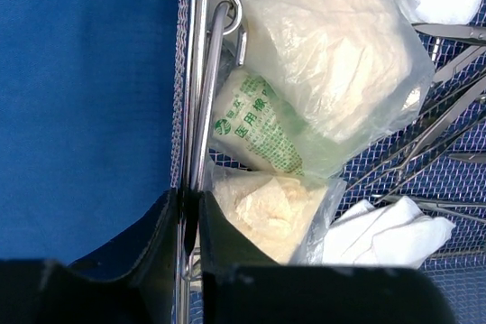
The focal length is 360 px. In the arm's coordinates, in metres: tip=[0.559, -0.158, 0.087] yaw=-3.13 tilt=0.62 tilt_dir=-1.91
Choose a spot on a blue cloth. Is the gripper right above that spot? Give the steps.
Blue cloth: pixel (45, 32)
Going straight down, the gripper lands at: (190, 197)
Error right in the image: about -0.061 m
Error up in the image: about 0.067 m
Image right, in the arm's axes = (cos(yaw), sin(yaw)) = (cos(-3.13), sin(-3.13)) = (-1.000, -0.012)
Image up, in the arm's axes = (-sin(yaw), cos(yaw)) = (0.012, -1.000)
Move = error right * image right + error up * image up = -0.061 * (-1.000, -0.012) + 0.067 * (0.012, -1.000) = (0.062, -0.066) m
New position = tip + move = (0.559, -0.158) + (0.062, -0.066) = (0.621, -0.224) m
Distance to move = sqrt(0.062^2 + (-0.066)^2) = 0.091 m
Lined up (within 0.02 m)? 0.091 >= 0.02, so no
